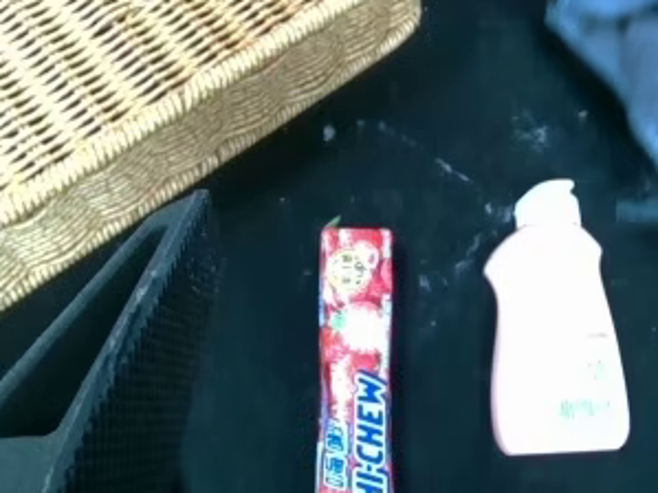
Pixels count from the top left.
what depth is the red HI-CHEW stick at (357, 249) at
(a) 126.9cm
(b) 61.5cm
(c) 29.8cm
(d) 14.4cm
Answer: (c) 29.8cm
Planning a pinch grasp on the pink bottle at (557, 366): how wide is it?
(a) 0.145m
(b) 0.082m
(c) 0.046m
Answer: (c) 0.046m
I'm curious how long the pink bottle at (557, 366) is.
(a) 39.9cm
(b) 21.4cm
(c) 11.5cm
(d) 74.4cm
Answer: (c) 11.5cm
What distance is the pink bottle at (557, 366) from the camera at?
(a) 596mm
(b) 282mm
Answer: (b) 282mm
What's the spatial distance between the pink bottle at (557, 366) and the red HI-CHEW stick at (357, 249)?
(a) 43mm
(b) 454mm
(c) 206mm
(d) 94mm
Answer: (d) 94mm
